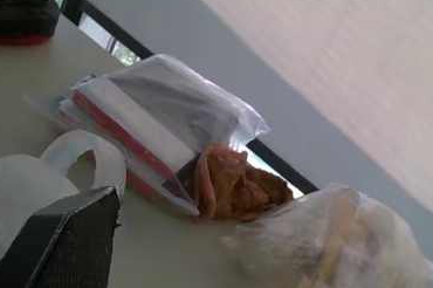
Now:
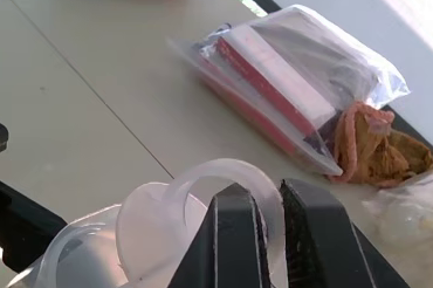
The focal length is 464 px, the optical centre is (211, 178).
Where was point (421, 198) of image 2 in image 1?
[274, 229]
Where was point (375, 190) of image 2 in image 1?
[235, 225]
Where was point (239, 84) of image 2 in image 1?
[97, 135]
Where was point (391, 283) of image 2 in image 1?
on the gripper
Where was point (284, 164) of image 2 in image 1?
[150, 209]
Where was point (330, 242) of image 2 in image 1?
on the gripper
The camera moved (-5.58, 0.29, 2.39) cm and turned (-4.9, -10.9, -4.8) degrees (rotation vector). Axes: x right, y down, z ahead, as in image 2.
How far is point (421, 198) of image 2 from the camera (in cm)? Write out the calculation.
Match in image 1: (274, 229)
Lens distortion: small
Without the rotation = (274, 229) rotated by (4.9, 10.9, 4.8) degrees = (364, 200)
Parallax in x = 364 − 421 = -57 px
Pixels from centre = 364 − 211 = 153 px
Depth = (focal length × move right − pixels from centre × move ahead) ÷ parallax = (464 × (-5.58) − 153 × 2.39) ÷ (-57) = (-2589.12 − 365.67) ÷ (-57) = -2954.79 ÷ (-57) = 51.8 cm
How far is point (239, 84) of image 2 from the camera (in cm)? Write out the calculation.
Match in image 1: (97, 135)
Lens distortion: small
Without the rotation = (97, 135) rotated by (4.9, 10.9, 4.8) degrees = (192, 91)
Parallax in x = 192 − 239 = -47 px
Pixels from centre = 192 − 211 = -19 px
Depth = (focal length × move right − pixels from centre × move ahead) ÷ parallax = (464 × (-5.58) − (-19) × 2.39) ÷ (-47) = (-2589.12 − (-45.41)) ÷ (-47) = -2543.71 ÷ (-47) = 54.1 cm
